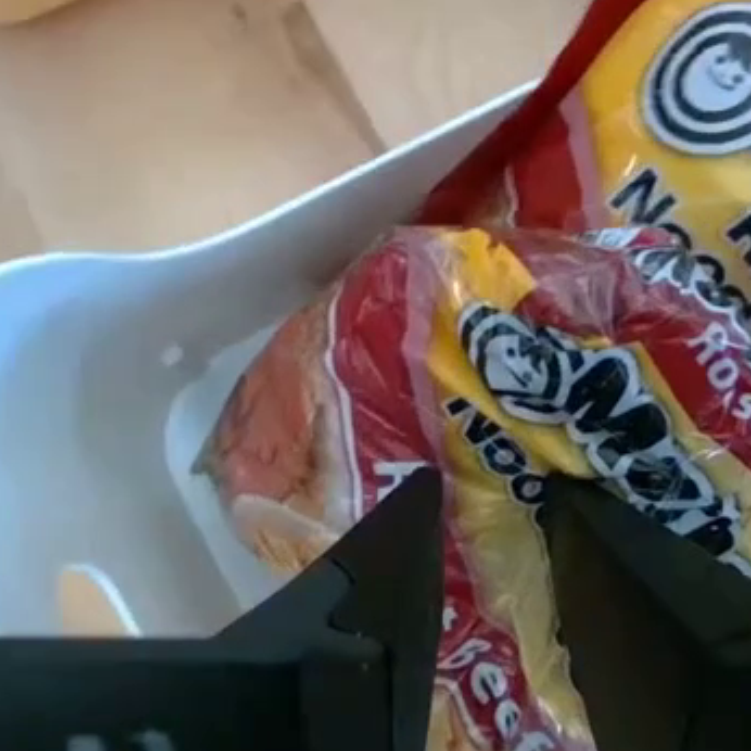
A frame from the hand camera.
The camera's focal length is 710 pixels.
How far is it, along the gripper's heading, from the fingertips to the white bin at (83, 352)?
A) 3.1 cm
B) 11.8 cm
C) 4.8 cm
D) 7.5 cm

A

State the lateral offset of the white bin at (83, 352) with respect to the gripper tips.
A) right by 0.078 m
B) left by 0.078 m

B

